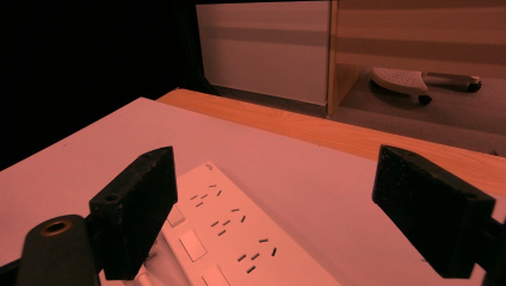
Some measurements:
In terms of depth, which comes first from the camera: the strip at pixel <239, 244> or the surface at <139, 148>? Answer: strip at pixel <239, 244>
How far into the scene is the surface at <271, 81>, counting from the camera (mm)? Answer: 1576
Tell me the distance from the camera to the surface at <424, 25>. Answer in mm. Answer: 1091
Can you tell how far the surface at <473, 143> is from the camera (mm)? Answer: 1194
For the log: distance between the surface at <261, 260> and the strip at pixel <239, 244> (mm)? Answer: 24
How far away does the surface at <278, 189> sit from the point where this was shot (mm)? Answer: 299
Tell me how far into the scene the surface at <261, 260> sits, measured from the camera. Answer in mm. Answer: 205
